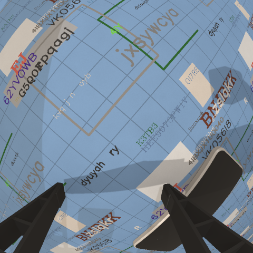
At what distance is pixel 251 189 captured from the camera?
128 mm

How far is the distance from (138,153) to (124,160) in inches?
0.47

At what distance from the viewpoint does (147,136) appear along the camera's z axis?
0.095m

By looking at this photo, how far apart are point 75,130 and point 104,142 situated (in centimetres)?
2.2

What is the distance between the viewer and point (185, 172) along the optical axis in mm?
104

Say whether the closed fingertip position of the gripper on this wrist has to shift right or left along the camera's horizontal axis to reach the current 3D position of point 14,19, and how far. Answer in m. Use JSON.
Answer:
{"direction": "left", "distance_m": 0.097}

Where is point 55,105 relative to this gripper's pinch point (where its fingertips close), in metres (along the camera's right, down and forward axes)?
(-0.041, -0.068, -0.010)

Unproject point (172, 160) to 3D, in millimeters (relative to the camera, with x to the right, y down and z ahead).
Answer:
(37, 27, 101)

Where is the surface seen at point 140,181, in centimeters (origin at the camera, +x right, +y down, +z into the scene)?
(1.2, 4.4, 10.1)

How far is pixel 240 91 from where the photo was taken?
0.326 ft

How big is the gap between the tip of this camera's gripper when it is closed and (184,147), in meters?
0.067

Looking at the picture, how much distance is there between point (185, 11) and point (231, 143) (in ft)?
0.434

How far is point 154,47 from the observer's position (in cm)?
8.6

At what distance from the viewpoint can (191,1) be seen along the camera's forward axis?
0.080m

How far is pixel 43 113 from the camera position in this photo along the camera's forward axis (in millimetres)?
85

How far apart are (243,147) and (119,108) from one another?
0.145 m

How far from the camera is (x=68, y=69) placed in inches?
3.24

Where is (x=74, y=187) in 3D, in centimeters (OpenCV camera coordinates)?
(-4.2, 5.1, 9.6)

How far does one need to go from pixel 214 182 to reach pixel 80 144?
12.5 cm

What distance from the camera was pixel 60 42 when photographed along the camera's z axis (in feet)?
0.256

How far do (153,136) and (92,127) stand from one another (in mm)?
44
